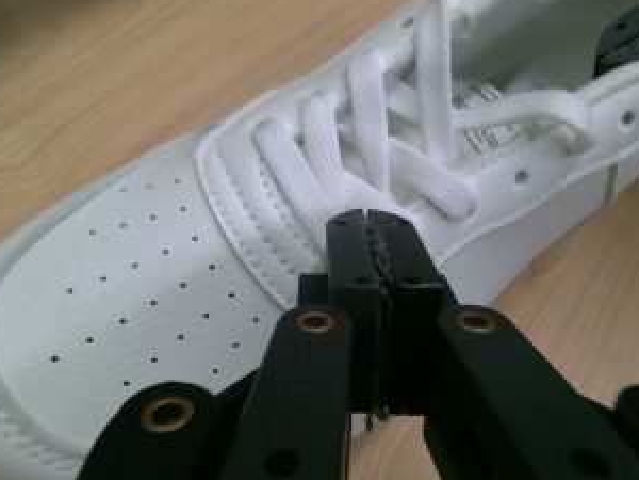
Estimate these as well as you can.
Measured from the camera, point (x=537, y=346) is 20 cm away.
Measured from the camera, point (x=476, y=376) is 6 cm away.
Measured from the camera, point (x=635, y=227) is 24 cm away.
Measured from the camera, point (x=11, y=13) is 19 cm away.
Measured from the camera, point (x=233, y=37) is 22 cm away.
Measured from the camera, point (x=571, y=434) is 5 cm away.
